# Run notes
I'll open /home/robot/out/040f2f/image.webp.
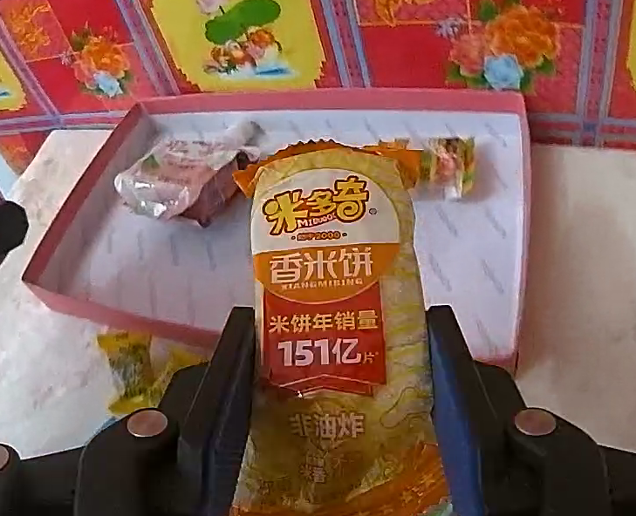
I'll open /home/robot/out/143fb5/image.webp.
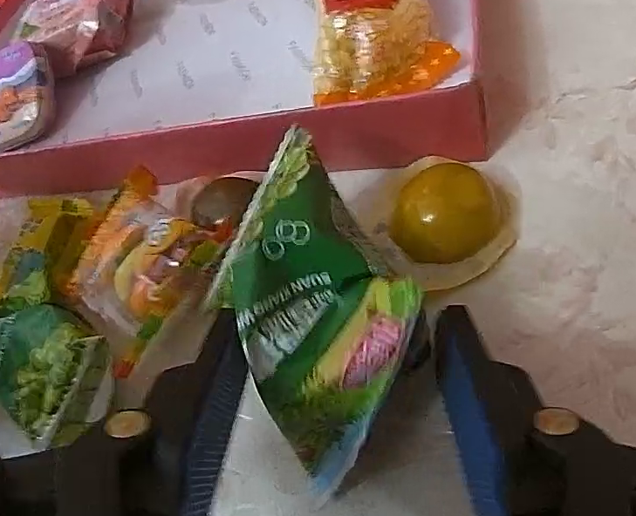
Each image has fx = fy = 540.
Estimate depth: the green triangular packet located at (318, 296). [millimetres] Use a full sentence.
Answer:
The green triangular packet located at (318, 296) sits 106 millimeters from the camera.
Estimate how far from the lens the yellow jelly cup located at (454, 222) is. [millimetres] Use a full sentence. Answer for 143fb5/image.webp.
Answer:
The picture puts the yellow jelly cup located at (454, 222) at a depth of 127 millimeters.
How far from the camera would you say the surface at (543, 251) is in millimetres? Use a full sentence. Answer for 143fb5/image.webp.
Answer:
From where the picture was taken, the surface at (543, 251) is about 130 millimeters away.
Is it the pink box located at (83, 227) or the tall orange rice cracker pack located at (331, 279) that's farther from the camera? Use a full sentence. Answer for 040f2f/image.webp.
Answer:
Depth comparison of the pink box located at (83, 227) and the tall orange rice cracker pack located at (331, 279): the farther is the pink box.
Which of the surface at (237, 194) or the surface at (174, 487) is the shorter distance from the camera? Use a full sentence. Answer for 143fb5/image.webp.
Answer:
Between the surface at (237, 194) and the surface at (174, 487), the one that comes first in depth is the surface at (174, 487).
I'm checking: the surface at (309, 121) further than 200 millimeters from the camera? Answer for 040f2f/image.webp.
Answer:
yep
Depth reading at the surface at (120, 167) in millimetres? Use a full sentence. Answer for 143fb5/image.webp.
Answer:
From where the picture was taken, the surface at (120, 167) is about 172 millimeters away.
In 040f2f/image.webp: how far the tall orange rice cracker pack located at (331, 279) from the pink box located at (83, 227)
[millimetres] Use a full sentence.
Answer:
Measured in 3D, the distance from the tall orange rice cracker pack located at (331, 279) to the pink box located at (83, 227) is 280 millimeters.
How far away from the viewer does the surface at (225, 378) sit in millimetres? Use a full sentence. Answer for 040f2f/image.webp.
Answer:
The distance from the camera to the surface at (225, 378) is 95 millimeters.
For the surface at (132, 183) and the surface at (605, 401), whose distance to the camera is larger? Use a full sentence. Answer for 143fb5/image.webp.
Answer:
Depth comparison of the surface at (132, 183) and the surface at (605, 401): the farther is the surface at (132, 183).
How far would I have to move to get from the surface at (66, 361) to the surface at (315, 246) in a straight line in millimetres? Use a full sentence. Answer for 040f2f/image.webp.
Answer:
The vector from the surface at (66, 361) to the surface at (315, 246) has a length of 235 millimeters.
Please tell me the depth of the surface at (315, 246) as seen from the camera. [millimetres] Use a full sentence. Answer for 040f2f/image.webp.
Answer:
The distance from the camera to the surface at (315, 246) is 118 millimeters.
